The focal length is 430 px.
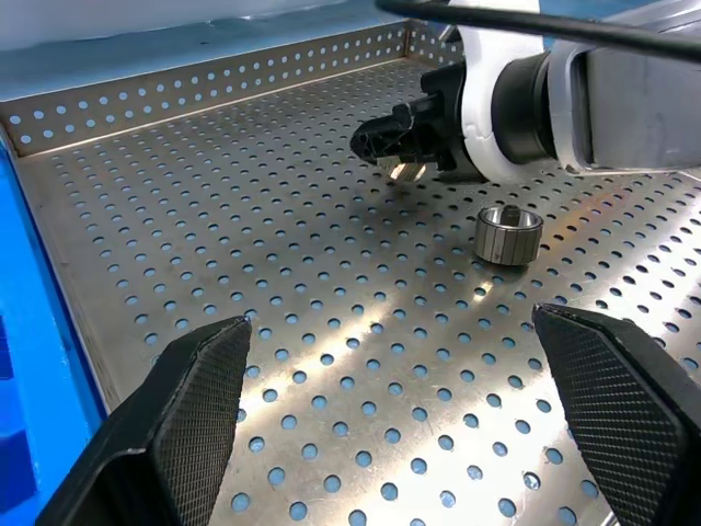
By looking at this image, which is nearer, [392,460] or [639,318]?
[392,460]

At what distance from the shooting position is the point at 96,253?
24.8 centimetres

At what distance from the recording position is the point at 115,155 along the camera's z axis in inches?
12.70

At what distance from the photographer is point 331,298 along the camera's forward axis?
0.235 meters

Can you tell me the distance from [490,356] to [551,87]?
124mm

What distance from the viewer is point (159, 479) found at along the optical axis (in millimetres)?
61

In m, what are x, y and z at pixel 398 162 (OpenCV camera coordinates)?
(0.029, -0.064, 0.276)

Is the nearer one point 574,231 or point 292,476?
point 292,476

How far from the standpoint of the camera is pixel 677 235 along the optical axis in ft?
0.930

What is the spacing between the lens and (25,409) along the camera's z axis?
11.5cm

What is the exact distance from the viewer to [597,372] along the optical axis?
0.079 metres

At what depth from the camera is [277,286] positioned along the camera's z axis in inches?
9.41

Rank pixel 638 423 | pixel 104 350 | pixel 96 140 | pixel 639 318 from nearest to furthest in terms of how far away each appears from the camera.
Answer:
pixel 638 423
pixel 104 350
pixel 639 318
pixel 96 140

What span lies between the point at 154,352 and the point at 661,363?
19.8 centimetres

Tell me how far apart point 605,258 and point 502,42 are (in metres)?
0.152

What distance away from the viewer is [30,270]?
0.154 m

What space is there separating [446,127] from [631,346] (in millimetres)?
171

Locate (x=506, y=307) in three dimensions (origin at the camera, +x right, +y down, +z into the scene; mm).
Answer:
(84, 24, 234)

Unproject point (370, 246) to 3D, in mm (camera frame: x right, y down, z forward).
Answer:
(11, -11, 266)

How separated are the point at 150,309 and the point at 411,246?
152 mm

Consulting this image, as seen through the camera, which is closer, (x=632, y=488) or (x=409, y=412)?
(x=632, y=488)

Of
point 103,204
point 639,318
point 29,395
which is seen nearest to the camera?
point 29,395

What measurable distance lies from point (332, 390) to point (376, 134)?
153 mm
